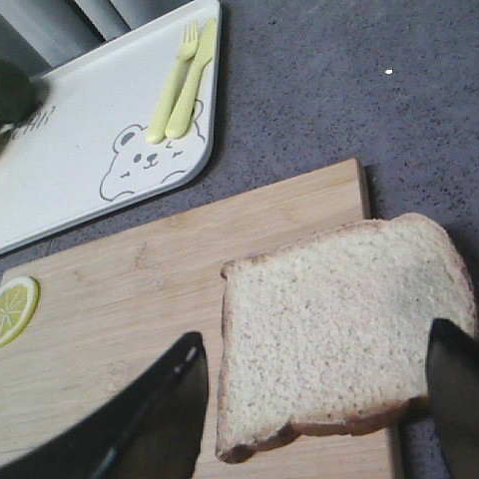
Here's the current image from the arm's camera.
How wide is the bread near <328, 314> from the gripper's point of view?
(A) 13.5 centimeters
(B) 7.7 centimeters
A
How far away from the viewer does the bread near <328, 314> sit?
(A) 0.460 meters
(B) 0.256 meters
B
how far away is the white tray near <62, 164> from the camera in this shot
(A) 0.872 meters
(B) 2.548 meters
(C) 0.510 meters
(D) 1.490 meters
C
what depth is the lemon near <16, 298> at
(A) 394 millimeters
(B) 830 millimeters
A
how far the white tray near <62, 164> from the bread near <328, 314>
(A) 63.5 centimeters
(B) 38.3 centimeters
B
